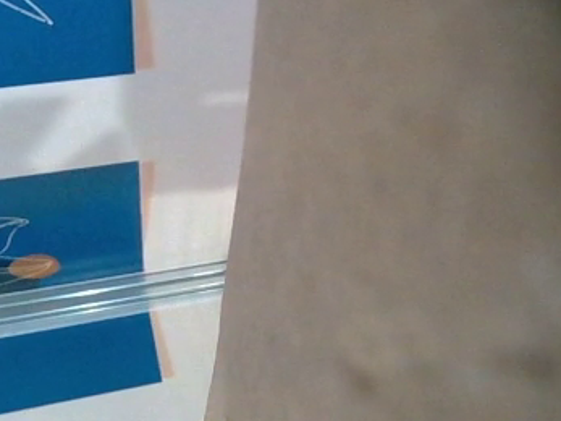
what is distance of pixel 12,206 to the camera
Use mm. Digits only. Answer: 643
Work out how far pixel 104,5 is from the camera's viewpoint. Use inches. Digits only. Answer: 18.3
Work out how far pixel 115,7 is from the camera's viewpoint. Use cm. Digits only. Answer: 46.8
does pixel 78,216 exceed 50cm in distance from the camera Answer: yes
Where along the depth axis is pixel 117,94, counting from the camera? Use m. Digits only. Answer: 0.547
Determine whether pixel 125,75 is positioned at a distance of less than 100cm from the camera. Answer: yes
